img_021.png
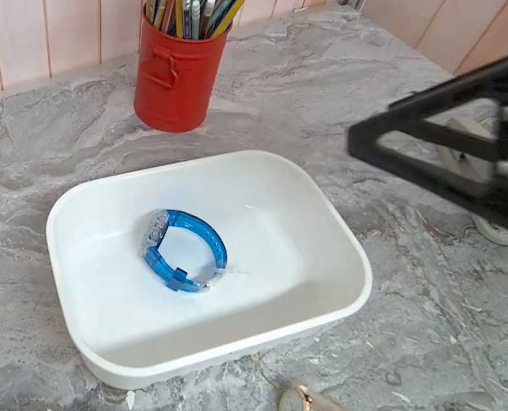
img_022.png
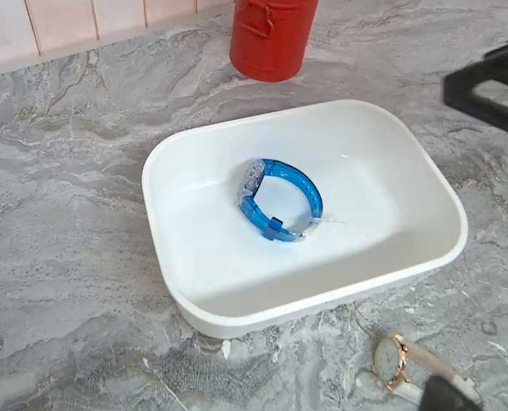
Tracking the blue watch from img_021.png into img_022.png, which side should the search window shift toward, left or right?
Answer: right
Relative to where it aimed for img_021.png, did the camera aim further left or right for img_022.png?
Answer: left
